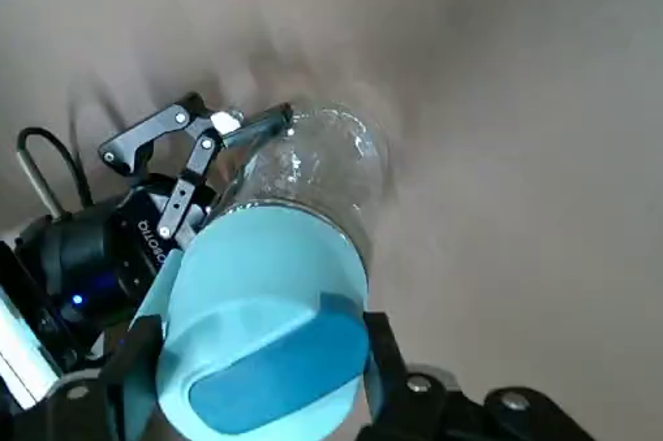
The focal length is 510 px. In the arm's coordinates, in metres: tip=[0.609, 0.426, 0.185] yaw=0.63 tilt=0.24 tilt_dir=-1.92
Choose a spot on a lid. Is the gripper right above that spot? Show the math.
Lid: pixel (266, 276)
Going straight down, the gripper lands at: (264, 331)
Gap right in the image ≈ 0.003 m
Gap up in the image ≈ 0.023 m
Image right, in the arm's axes = (cos(yaw), sin(yaw)) = (cos(0.63), sin(0.63)) = (0.808, 0.589)
Image up, in the arm's axes = (-sin(yaw), cos(yaw)) = (-0.589, 0.808)
Move = gap right · image right + gap up · image up = 0.003 · (0.808, 0.589) + 0.023 · (-0.589, 0.808) = (-0.011, 0.020) m
Target = tip + move = (0.609, 0.426) + (-0.011, 0.020) = (0.598, 0.446) m
Length of the move = √((-0.011)² + 0.020²) = 0.023 m
Lined up (within 0.02 m)? 0.023 ≥ 0.02, so no
